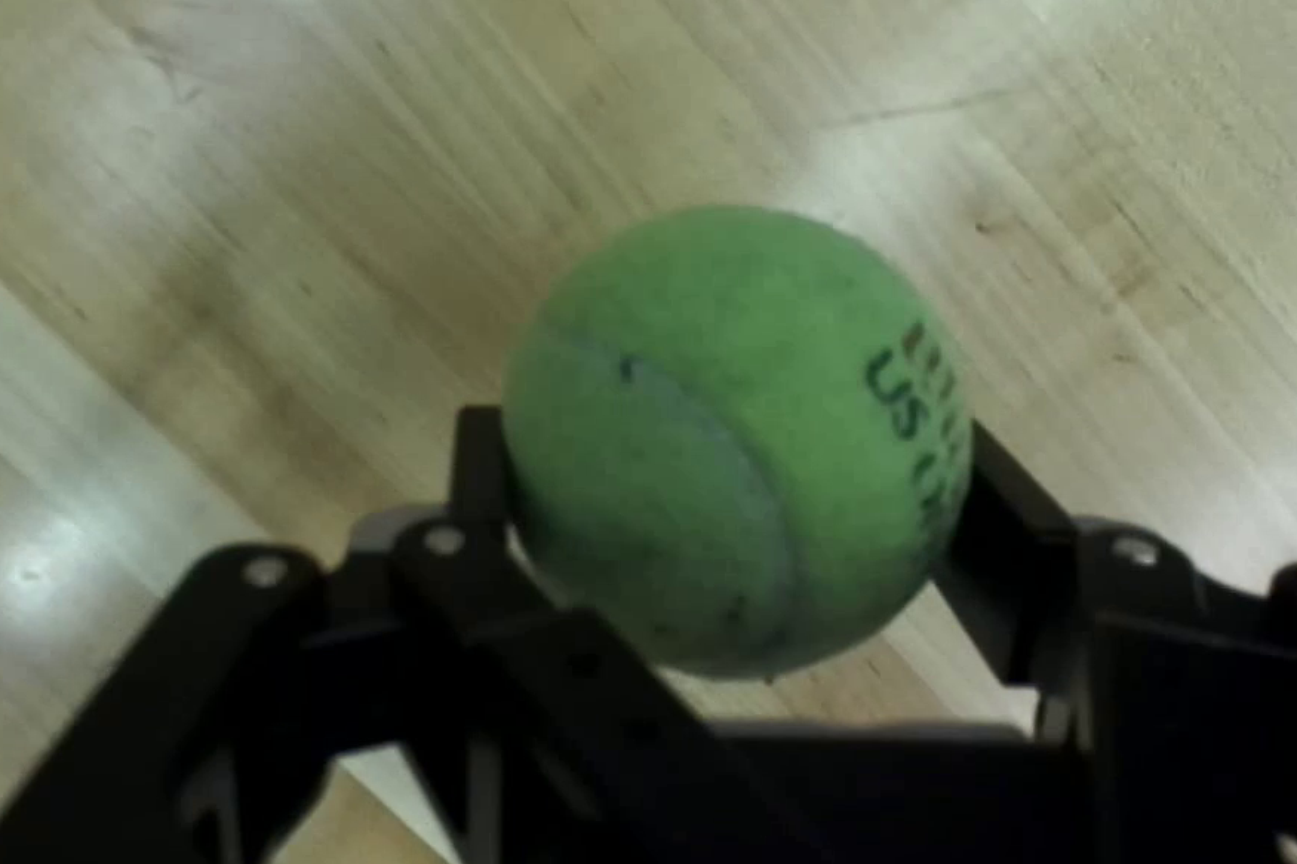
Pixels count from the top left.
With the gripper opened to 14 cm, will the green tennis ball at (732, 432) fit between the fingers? Yes
